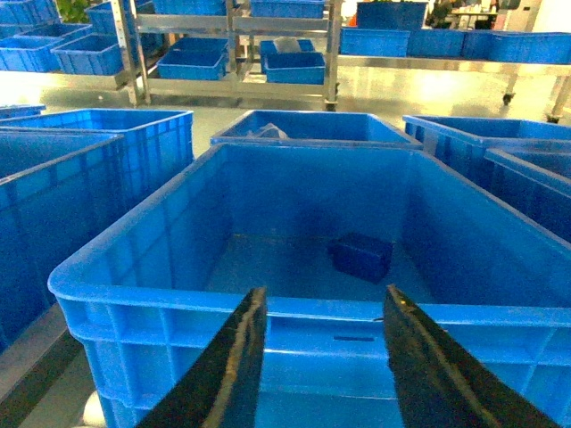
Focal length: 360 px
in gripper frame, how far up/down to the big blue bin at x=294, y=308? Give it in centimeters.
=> In the tool frame, the vertical correction needed to align with the big blue bin at x=294, y=308 is 5.2 cm down.
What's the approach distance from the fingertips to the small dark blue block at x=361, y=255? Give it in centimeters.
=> Around 31.9 cm to go.
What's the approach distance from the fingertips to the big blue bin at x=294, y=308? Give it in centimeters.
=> Around 5.2 cm to go.
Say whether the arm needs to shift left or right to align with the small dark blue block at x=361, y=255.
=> Right.
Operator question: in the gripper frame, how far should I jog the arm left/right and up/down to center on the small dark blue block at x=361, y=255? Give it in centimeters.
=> Shift 8.7 cm to the right and 21.4 cm down.
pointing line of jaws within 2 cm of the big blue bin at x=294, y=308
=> No.
